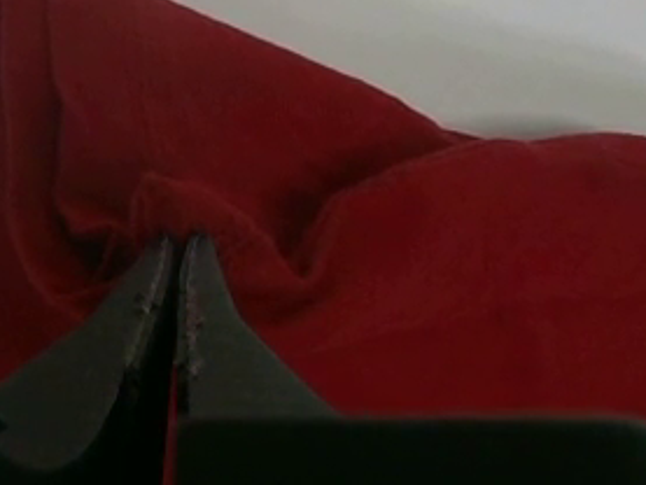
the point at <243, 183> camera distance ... 23.9 centimeters
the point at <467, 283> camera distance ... 28.6 centimeters
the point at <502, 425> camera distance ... 3.6 centimeters
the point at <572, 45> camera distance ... 29.5 centimeters
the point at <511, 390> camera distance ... 31.0 centimeters
